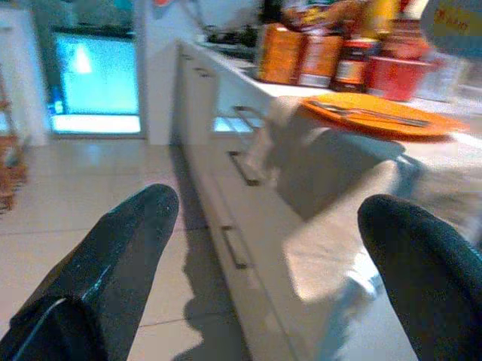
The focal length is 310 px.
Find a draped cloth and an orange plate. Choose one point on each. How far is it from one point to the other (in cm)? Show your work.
Draped cloth: pixel (331, 162), depth ≈ 37.2 cm
Orange plate: pixel (376, 116), depth ≈ 43.5 cm
Difference in the image plane ≈ 10.7 cm
Depth difference = 43.5 - 37.2 = 6.3 cm
Straight-line distance = √(difference in the image plane² + depth difference²) = √(10.7² + 6.3²) = 12.4 cm
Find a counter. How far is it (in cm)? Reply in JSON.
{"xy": [450, 153], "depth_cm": 35.3}
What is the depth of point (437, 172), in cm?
29.7
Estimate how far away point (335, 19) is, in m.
0.635
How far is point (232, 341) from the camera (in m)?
0.881
